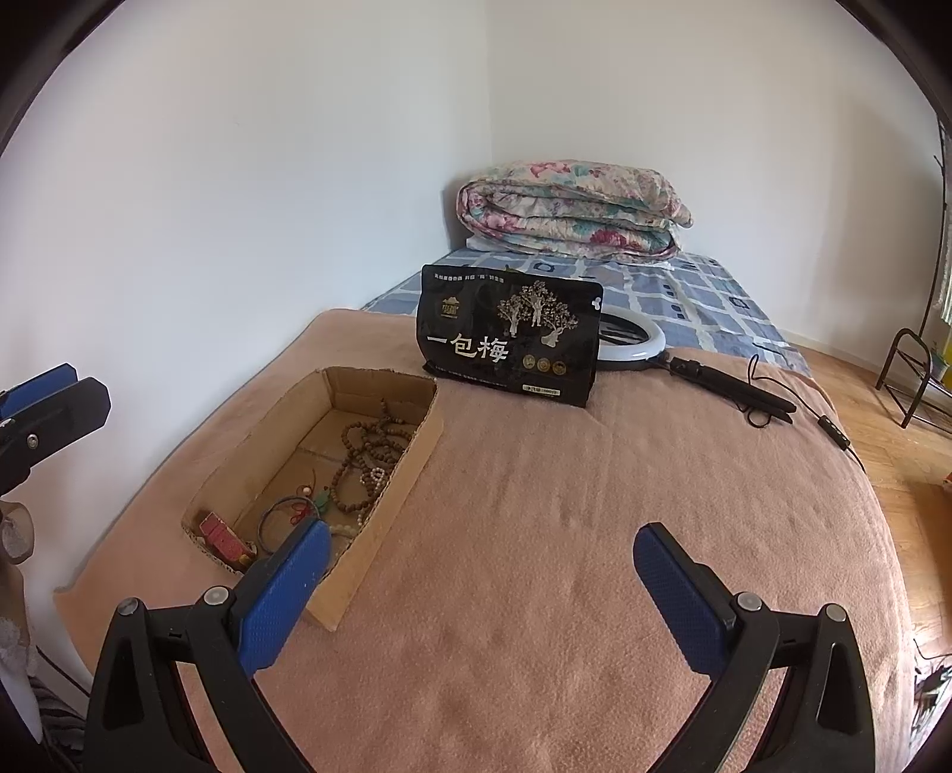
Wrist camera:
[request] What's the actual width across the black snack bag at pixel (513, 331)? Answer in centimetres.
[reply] 15cm
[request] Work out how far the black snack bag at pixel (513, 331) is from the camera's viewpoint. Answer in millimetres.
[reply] 441mm
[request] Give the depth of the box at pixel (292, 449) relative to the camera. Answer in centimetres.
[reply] 39cm
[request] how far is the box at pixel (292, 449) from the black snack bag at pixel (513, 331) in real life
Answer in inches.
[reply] 12in
